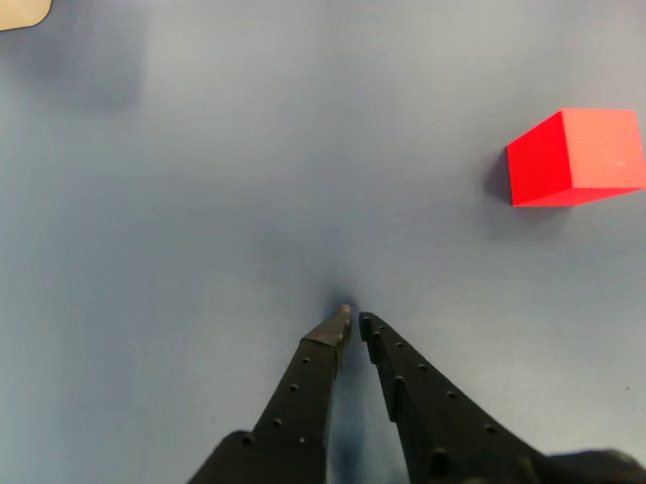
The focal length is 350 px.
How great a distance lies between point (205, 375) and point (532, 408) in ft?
0.444

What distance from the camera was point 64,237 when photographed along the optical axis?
0.535 ft

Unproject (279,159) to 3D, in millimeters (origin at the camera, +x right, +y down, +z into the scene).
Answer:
(-19, -40, 162)

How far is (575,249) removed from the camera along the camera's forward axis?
0.487ft

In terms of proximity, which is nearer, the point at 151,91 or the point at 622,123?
the point at 622,123

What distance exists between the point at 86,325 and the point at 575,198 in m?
0.210

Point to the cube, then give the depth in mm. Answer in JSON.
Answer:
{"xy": [577, 157], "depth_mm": 119}

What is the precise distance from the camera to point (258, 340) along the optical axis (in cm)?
15.1

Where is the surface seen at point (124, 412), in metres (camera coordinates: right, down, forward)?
(-0.084, 0.071, 0.150)

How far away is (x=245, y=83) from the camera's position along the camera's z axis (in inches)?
6.64

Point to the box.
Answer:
(20, 11)

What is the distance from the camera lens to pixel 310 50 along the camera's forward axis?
16.9cm

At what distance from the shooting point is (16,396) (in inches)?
6.07

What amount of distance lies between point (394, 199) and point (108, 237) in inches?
5.18

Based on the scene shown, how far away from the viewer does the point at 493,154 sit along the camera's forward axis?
6.17 inches

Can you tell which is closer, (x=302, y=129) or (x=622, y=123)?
(x=622, y=123)

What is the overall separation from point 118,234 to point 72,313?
41 millimetres

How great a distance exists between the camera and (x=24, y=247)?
16.4cm
